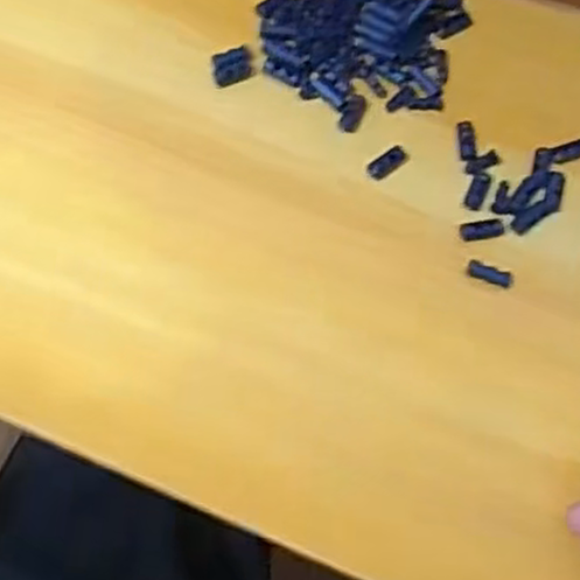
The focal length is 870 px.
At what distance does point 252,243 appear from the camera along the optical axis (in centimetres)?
38.3

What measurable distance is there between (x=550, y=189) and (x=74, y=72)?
0.741ft

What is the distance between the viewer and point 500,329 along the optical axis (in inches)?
15.22

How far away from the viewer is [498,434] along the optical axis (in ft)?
1.215

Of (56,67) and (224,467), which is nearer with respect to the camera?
(224,467)

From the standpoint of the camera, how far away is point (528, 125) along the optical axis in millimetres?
422

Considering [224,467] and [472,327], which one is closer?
[224,467]

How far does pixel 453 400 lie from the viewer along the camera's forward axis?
374 millimetres

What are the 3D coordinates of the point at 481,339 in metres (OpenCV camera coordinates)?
(0.081, 0.020, 0.384)

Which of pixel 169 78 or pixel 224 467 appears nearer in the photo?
pixel 224 467

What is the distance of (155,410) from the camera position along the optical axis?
35.7 centimetres

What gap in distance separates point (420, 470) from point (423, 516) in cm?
1.8

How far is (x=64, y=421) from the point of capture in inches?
13.67

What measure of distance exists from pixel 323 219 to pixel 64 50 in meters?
0.146

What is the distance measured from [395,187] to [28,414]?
19.1 centimetres

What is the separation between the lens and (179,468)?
34.6 centimetres

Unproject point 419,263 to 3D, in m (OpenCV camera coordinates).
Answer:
(0.056, -0.012, 0.390)

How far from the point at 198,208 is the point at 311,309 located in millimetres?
67

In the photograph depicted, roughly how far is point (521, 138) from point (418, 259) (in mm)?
82

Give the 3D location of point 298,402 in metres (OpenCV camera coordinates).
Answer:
(0.003, 0.046, 0.365)

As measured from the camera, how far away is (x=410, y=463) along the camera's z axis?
366 millimetres
